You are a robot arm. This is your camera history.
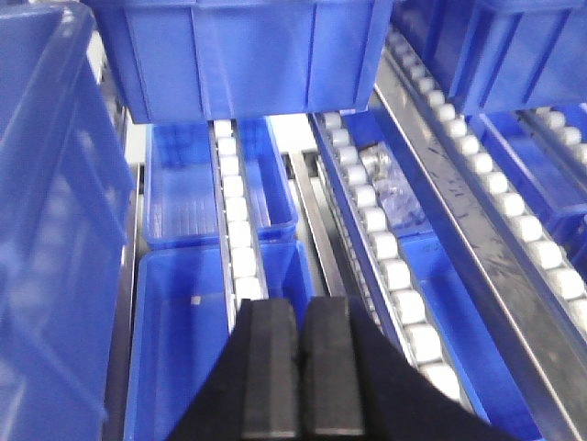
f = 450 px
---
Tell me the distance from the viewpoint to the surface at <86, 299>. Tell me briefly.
11.9 inches.
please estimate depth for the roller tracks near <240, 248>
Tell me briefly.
Looks like 18.0 inches.
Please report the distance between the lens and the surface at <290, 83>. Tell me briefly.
It's about 22.7 inches away.
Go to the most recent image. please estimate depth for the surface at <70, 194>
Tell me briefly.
It's about 11.4 inches away.
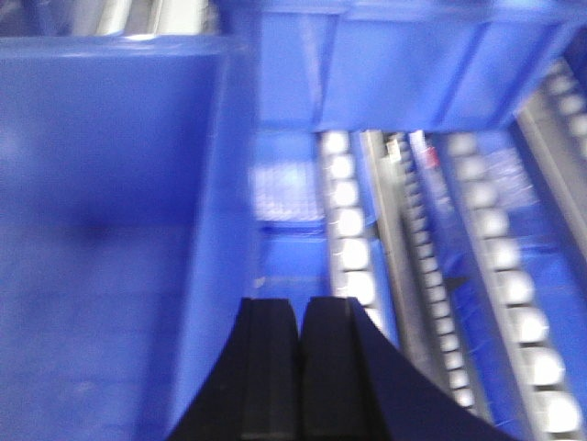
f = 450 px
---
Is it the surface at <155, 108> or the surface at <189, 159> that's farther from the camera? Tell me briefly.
Farther: the surface at <189, 159>
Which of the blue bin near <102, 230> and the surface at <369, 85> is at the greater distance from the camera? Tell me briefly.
The surface at <369, 85>, I'd say.
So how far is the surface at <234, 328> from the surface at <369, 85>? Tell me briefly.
Straight line: 15.6 inches.
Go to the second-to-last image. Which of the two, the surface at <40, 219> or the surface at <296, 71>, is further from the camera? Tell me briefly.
The surface at <296, 71>, I'd say.
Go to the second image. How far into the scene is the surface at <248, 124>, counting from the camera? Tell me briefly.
The camera is 9.1 inches from the surface at <248, 124>.
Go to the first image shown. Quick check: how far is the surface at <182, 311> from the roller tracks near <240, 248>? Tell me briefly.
Around 21.7 inches.
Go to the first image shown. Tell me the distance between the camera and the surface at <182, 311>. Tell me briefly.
The depth is 37.3 inches.
